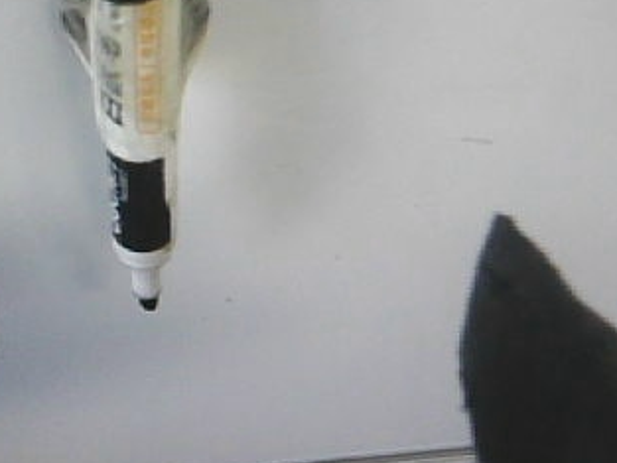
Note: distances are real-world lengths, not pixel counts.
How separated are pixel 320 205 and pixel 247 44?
57 mm

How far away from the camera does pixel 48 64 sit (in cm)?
20.3

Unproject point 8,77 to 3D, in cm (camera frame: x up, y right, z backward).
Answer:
(3.3, -6.5, -20.4)

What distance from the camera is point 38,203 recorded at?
236 mm

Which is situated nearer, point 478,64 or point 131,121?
point 131,121

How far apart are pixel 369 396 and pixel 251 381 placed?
0.041 m

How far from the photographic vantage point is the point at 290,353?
0.981ft

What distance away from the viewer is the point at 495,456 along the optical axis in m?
0.108

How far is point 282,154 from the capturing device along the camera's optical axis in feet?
0.770

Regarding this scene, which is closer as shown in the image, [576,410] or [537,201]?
[576,410]

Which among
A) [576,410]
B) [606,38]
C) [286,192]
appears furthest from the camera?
[286,192]

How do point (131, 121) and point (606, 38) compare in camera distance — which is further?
point (606, 38)

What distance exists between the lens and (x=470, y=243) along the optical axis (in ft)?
0.887

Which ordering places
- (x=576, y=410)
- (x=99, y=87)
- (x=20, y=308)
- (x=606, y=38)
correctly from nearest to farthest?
(x=576, y=410) < (x=99, y=87) < (x=606, y=38) < (x=20, y=308)

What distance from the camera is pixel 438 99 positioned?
0.747 ft

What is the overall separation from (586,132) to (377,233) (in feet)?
0.192

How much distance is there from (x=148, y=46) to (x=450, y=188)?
10.6 centimetres

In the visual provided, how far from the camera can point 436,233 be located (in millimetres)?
265

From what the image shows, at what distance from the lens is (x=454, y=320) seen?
0.297m

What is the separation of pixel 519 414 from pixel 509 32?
0.132 m

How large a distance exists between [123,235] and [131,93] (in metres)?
0.041

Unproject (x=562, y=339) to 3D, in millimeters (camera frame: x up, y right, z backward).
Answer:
(-10, 23, -93)

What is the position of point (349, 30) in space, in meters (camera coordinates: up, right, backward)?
(0.044, 0.009, -0.208)
